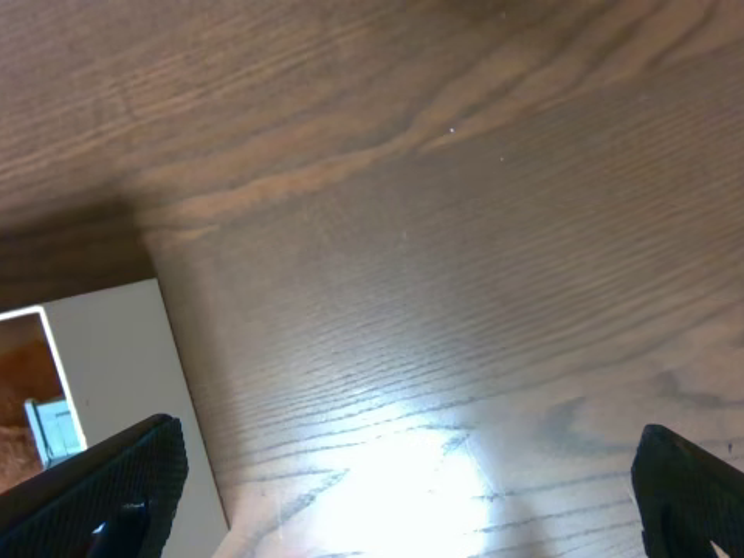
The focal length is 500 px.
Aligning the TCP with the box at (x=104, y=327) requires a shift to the left.
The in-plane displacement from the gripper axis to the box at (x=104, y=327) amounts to 7 in left and 3 in down.
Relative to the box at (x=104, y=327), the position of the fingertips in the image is lower.
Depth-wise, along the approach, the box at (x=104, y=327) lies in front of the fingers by 7 in.
